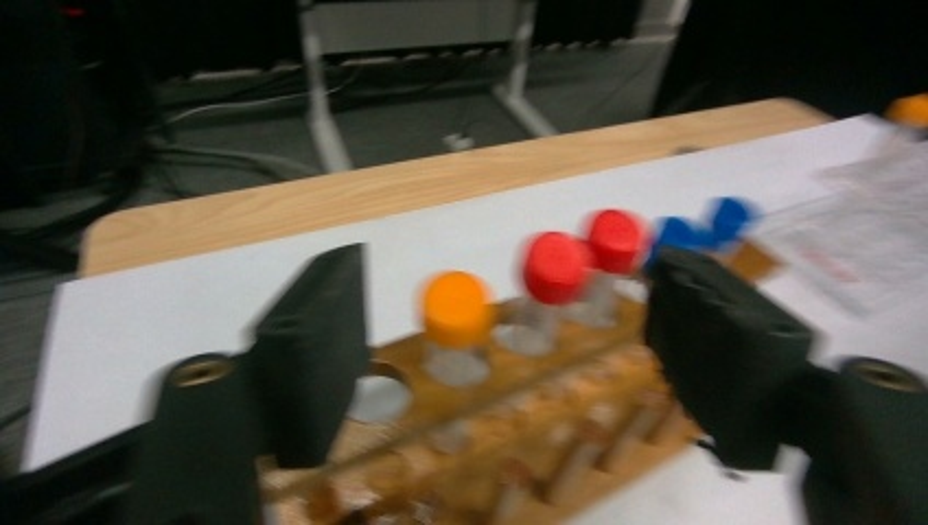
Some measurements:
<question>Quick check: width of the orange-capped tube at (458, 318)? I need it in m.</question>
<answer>0.019</answer>
